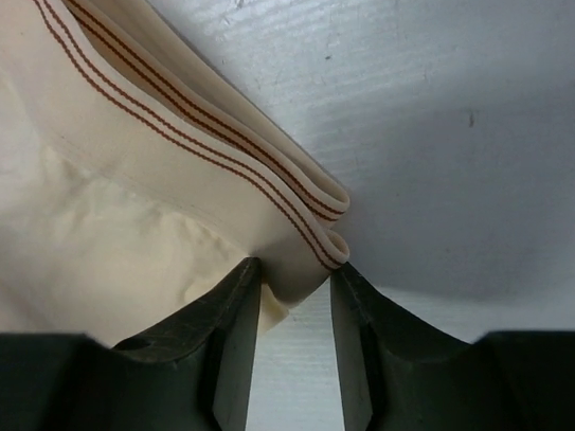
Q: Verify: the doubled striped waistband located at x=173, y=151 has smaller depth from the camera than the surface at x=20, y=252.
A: yes
